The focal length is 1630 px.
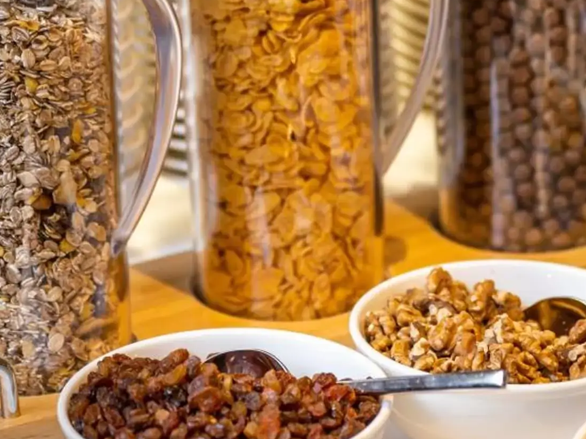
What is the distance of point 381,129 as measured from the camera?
1.15m

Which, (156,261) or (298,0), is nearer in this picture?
(298,0)

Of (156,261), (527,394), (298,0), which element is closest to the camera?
(527,394)

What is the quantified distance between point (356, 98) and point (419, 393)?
28cm

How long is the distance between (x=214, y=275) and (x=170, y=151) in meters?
0.27

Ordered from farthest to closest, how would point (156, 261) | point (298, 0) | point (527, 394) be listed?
point (156, 261), point (298, 0), point (527, 394)

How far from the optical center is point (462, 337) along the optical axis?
0.90 m

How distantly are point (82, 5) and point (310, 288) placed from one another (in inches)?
10.4

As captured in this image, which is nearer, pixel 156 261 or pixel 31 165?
pixel 31 165

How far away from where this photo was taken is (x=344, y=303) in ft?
3.65

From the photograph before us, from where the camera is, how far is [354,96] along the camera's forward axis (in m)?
1.07

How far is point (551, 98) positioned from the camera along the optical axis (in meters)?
1.15

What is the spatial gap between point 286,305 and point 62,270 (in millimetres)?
182

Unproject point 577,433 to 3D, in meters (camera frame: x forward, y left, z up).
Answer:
(0.81, -0.14, -0.11)

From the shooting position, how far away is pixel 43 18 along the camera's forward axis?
3.03 feet

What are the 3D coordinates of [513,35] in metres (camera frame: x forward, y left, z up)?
(1.13, -0.15, 0.13)

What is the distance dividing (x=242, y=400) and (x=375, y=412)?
0.07 m

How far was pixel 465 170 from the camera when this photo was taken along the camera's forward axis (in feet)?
3.91

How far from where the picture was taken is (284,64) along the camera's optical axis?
104 cm

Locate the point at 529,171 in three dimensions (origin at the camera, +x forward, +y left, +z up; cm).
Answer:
(117, -17, 4)

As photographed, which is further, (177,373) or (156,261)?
(156,261)

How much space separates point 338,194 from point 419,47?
31cm

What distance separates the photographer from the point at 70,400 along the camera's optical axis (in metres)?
0.88
